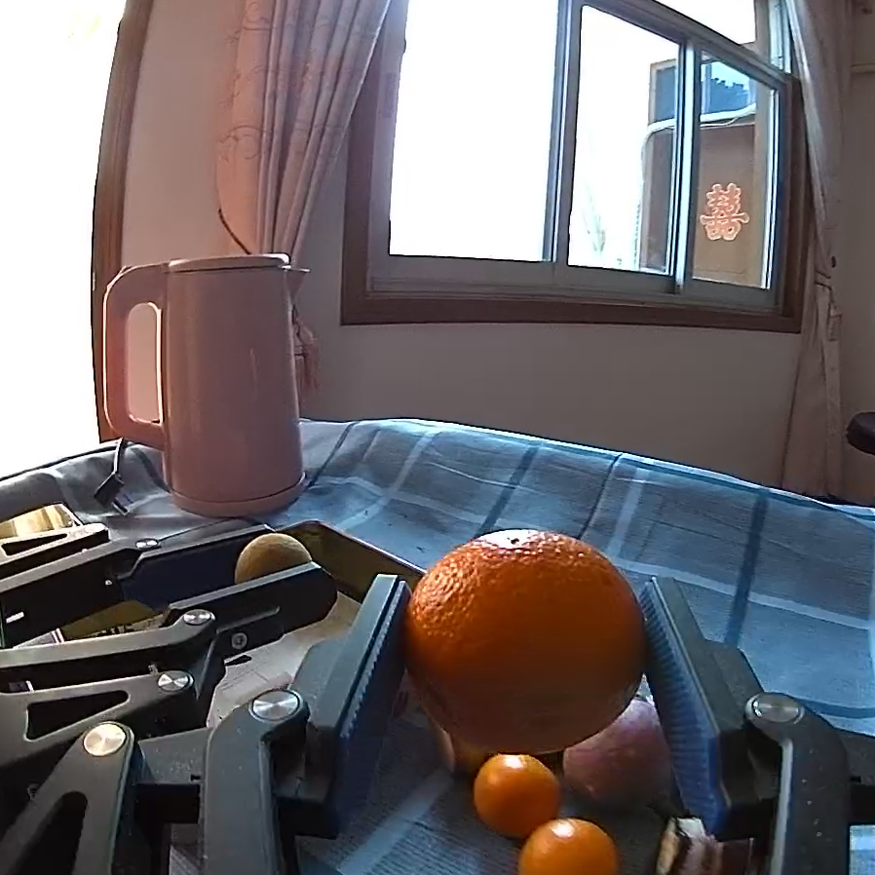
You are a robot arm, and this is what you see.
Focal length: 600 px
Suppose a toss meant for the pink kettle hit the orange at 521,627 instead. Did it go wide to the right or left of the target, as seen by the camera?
right
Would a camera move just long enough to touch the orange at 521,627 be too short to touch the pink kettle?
yes
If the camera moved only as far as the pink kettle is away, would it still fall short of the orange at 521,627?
no
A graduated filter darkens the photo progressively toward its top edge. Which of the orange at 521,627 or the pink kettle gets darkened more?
the pink kettle
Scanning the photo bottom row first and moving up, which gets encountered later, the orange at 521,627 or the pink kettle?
the pink kettle
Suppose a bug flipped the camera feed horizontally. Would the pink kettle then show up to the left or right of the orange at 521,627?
right
